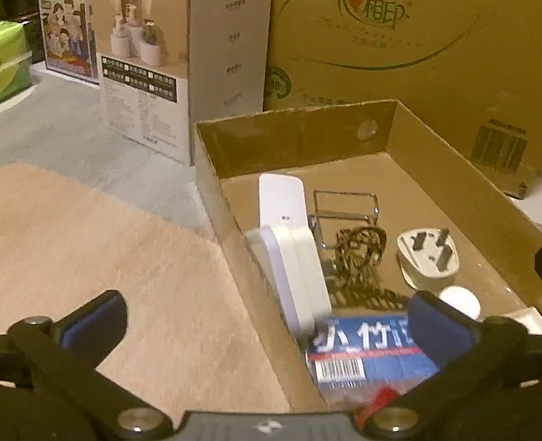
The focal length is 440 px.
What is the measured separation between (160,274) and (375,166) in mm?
241

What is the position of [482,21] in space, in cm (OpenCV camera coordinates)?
(19.2, -17.6, 33.1)

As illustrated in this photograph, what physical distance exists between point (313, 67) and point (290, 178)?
147 mm

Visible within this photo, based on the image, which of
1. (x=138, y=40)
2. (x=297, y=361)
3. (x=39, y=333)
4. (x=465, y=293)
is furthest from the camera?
(x=138, y=40)

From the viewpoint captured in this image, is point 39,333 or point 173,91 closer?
point 39,333

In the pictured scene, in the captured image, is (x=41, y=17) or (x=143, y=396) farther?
(x=41, y=17)

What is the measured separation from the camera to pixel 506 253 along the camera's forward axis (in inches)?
12.56

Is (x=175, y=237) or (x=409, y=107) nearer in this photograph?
(x=175, y=237)

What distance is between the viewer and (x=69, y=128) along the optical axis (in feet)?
1.483

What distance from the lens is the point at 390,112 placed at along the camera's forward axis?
16.64 inches

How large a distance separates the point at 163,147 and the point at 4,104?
0.879 feet

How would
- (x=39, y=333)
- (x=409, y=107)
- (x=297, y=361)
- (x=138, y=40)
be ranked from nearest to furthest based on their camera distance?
(x=39, y=333), (x=297, y=361), (x=138, y=40), (x=409, y=107)

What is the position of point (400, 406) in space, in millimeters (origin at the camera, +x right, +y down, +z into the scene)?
(21, 31, 65)

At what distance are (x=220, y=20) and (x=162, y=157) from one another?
14.8cm

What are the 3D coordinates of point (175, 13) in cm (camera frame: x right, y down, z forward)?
(-7.8, -16.7, 32.1)

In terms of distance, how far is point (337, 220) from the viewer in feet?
1.211

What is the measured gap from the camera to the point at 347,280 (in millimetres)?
293

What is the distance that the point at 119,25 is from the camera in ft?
1.182

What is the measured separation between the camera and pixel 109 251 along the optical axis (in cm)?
32.5

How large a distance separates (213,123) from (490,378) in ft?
1.041

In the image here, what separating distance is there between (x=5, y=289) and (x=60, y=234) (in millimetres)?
69

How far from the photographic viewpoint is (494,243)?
0.330 meters

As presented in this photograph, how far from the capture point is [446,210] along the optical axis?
1.257ft
